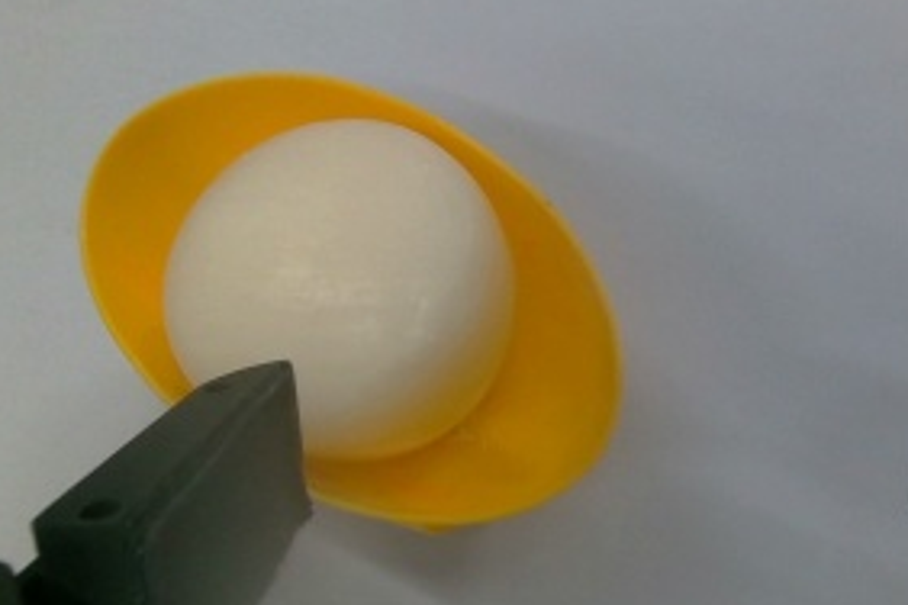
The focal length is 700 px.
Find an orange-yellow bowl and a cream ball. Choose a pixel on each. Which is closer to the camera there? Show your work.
Orange-yellow bowl: pixel (523, 448), depth ~ 14.2 cm
Cream ball: pixel (336, 271), depth ~ 12.1 cm
Compare the depths: 12.1 < 14.2
Closer: cream ball
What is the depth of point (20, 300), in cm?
21.0
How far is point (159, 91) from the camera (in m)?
0.23
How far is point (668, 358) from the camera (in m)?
0.18
